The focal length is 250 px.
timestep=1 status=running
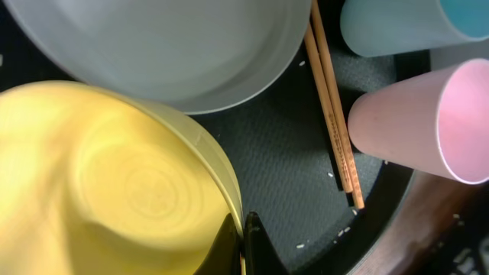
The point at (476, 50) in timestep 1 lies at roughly 216 millimeters from the camera.
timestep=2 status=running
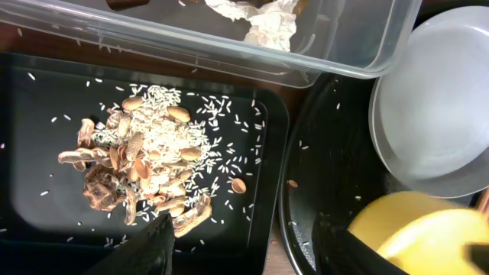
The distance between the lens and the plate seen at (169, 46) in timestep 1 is 168 millimeters.
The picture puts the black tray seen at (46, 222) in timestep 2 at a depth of 235 millimeters.
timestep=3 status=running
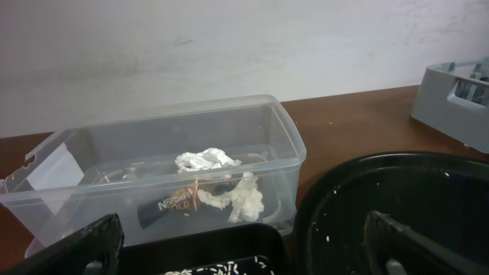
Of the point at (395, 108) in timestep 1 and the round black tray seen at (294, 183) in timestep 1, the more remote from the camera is the round black tray seen at (294, 183) in timestep 1.
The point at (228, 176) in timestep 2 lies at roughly 248 millimeters from the camera.
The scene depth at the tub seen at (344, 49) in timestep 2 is 203 millimeters.
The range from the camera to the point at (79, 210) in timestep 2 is 237 millimeters.
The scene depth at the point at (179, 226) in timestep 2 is 250 millimeters.
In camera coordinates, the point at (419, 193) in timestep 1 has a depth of 267 millimeters.
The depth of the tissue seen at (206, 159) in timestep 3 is 387 millimeters.
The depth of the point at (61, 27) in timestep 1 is 143 millimeters.
